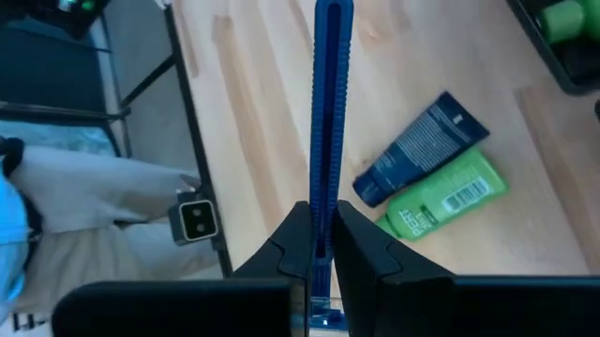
Input: How far is pixel <393, 223> to pixel <214, 83>? (Unit: metres) Roughly is fine.
Output: 0.28 metres
Input: how far apart pixel <246, 197> and pixel <428, 35>
(Unit: metres) Roughly is fine.
Output: 0.24 metres
Input: What's the 3D distance pixel <324, 322> to pixel <264, 183>? (Unit: metres) Roughly is fine.
Output: 0.24 metres
Input: What's the camera's distance to pixel <428, 35>? (Unit: metres) Roughly is fine.
Output: 0.24 metres
Input: Tell me how far into the scene pixel <246, 197> sits, measured from the camera. (Unit: metres) Roughly is fine.
Output: 0.35 metres
Input: Compare the depth of pixel <393, 223> and pixel <328, 158>; which is closer to the camera?
Output: pixel <328, 158>
